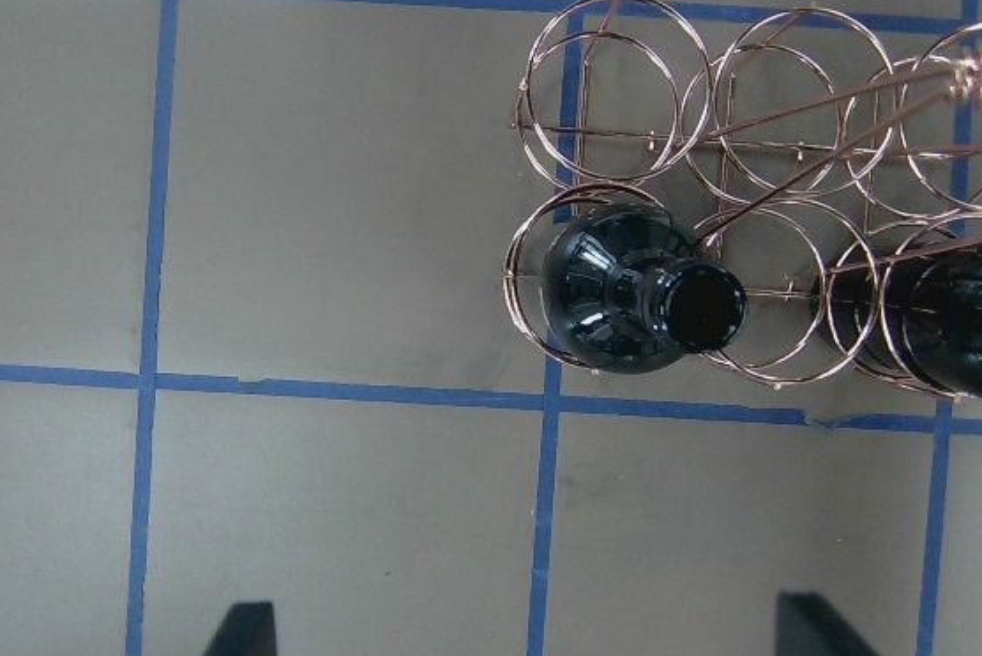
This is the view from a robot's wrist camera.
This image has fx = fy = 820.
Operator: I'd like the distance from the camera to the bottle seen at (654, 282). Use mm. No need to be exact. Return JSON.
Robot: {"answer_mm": 249}
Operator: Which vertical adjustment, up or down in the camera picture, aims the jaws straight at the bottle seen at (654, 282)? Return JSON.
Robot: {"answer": "up"}
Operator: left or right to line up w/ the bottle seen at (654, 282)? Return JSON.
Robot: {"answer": "right"}
